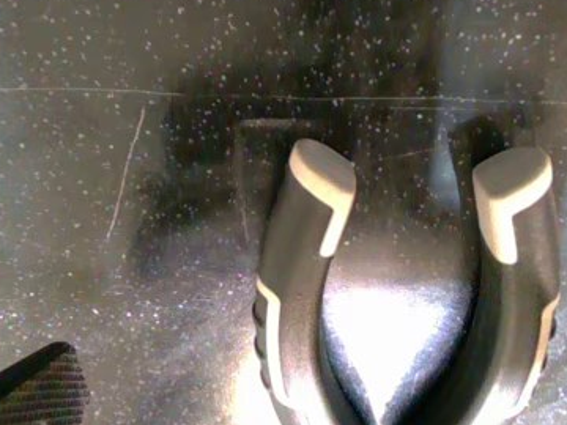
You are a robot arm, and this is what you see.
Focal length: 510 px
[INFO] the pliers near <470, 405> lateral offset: right 3.1 cm
